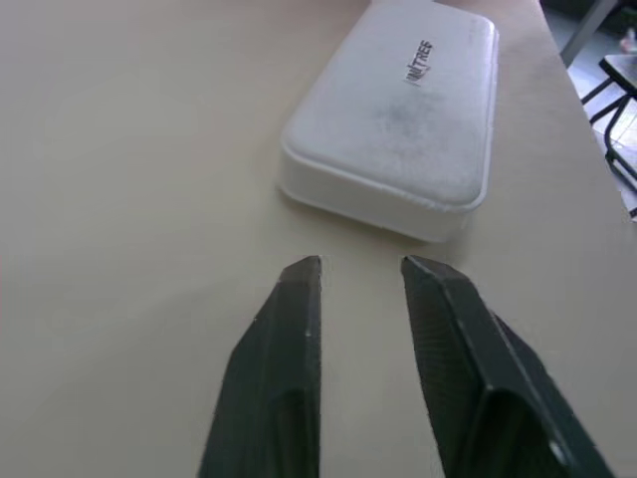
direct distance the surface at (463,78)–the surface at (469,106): 1 inch
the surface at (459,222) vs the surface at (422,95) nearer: The surface at (459,222)
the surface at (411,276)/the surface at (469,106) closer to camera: The surface at (411,276)
